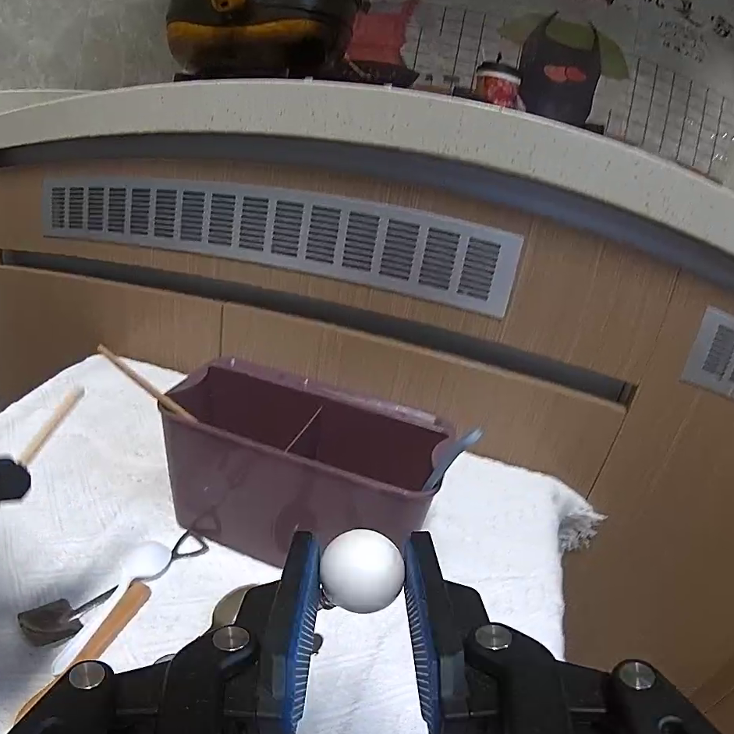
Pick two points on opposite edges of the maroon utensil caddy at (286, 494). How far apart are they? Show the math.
Actual span ≈ 13.3 cm
Edges: (267, 561), (319, 382)
Span in pixels = √((319 − 267)² + (561 − 382)²) = 186 px
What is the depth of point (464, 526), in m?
0.398
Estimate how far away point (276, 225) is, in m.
0.442
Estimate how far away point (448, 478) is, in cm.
45.5
